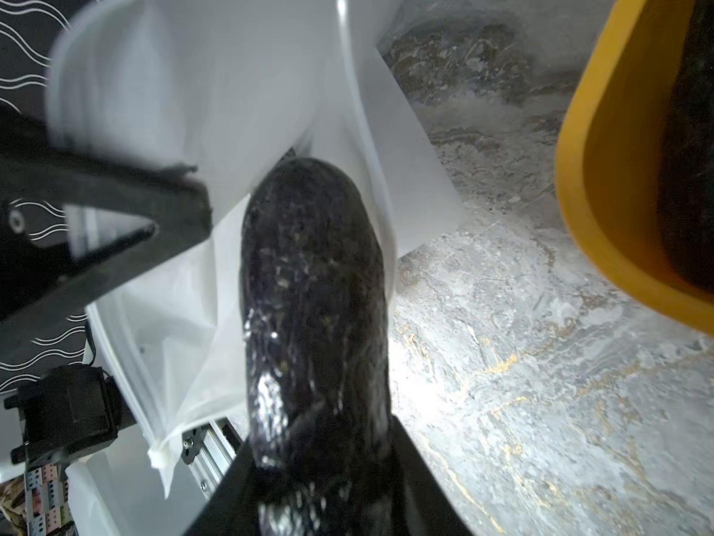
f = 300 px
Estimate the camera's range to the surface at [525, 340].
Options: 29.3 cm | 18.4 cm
18.4 cm
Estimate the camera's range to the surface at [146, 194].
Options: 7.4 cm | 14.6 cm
7.4 cm
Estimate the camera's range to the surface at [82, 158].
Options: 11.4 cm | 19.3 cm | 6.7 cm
6.7 cm
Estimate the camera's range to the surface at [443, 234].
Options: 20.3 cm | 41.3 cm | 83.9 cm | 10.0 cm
20.3 cm
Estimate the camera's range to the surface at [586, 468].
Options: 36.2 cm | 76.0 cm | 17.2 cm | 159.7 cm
17.2 cm
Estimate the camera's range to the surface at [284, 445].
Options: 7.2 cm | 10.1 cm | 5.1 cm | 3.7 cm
7.2 cm
